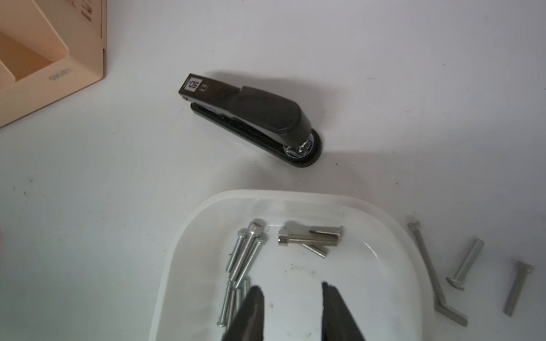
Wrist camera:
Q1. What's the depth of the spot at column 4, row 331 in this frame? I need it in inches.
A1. The camera is 11.0 in from the spot at column 4, row 331.

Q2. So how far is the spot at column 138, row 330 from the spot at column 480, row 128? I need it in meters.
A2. About 0.340 m, straight-line.

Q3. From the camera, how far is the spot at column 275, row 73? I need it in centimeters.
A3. 26.0 cm, roughly.

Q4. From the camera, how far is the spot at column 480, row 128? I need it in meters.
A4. Around 0.191 m.

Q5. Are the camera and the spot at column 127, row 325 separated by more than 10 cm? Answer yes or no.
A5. Yes

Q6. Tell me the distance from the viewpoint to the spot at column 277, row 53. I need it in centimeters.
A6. 26.5 cm.

